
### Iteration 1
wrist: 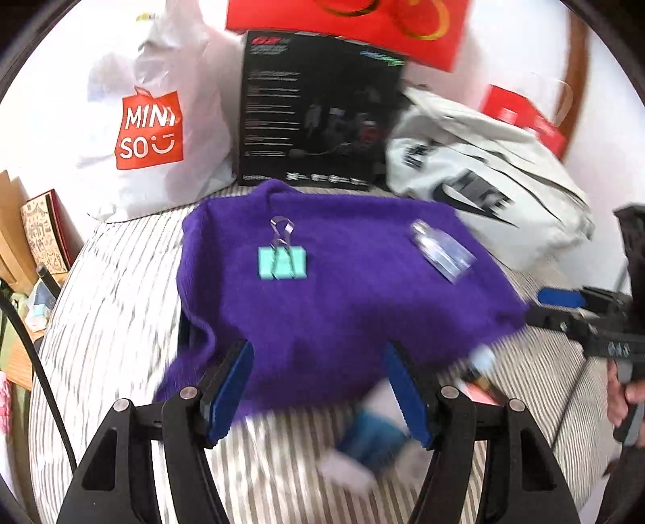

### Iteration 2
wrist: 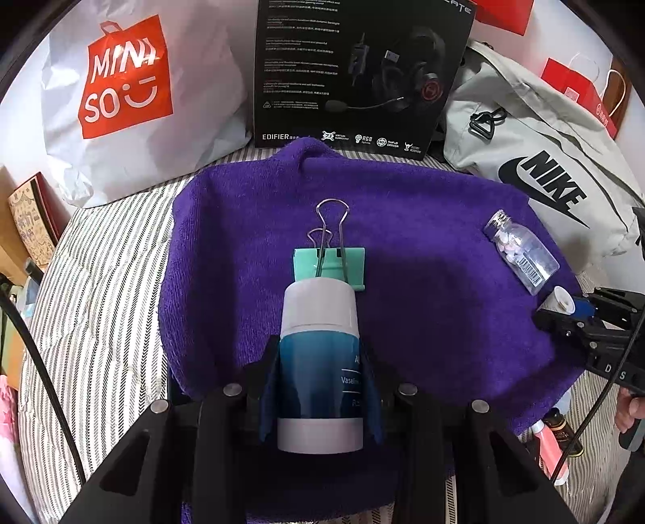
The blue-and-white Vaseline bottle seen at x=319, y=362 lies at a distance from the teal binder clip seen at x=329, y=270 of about 6.2 centimeters.
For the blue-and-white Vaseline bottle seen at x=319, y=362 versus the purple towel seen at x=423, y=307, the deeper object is the purple towel.
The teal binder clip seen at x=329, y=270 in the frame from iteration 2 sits 13.9 centimeters from the camera.
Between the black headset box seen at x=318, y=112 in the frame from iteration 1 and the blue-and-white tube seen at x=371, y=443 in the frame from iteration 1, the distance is 35.1 centimeters.
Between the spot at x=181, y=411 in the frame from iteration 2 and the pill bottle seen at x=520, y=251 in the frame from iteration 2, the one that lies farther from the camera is the pill bottle seen at x=520, y=251 in the frame from iteration 2.
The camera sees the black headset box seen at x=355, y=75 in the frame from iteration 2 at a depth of 17.8 centimeters.
